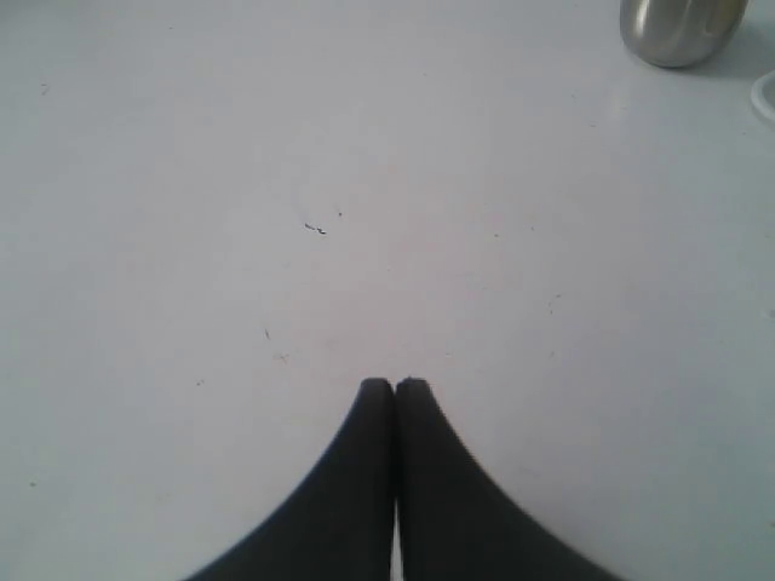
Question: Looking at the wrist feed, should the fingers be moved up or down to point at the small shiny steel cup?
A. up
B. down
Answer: A

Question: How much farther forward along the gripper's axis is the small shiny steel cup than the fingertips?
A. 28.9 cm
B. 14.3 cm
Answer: A

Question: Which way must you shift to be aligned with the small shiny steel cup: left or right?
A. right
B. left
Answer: A

